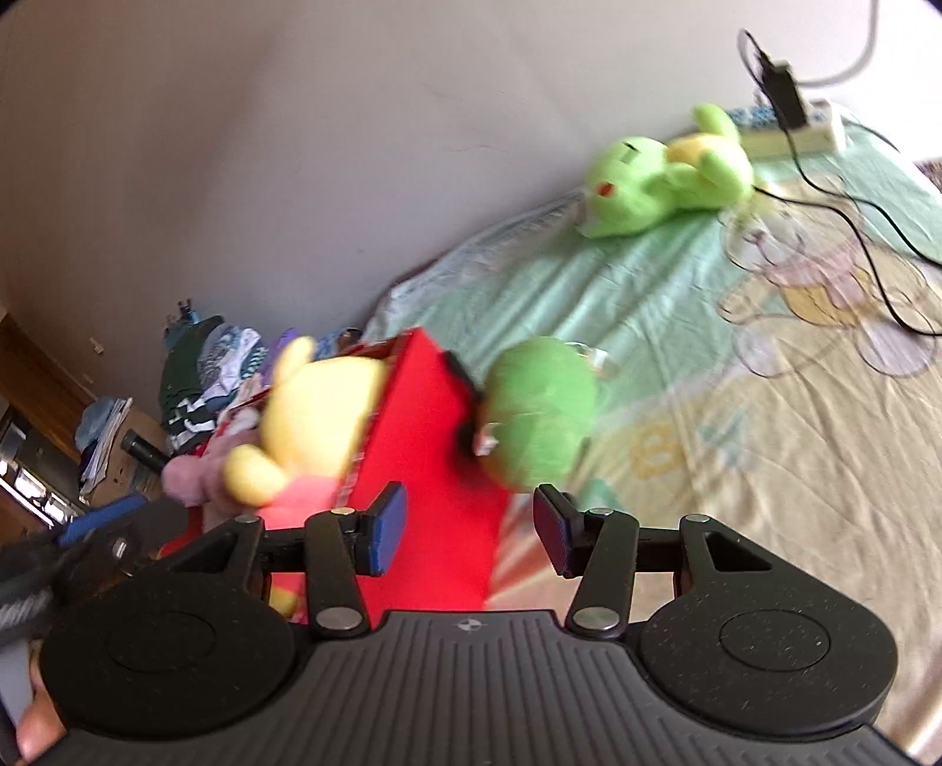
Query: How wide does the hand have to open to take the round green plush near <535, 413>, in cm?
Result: My estimate is 6.9 centimeters.
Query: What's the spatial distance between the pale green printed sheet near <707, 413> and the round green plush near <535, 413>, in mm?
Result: Close to 115 millimeters.
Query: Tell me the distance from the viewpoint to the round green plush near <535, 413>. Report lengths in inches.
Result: Looks like 8.8 inches.
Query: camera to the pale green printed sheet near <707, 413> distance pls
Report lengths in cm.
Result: It's about 24.5 centimeters away.
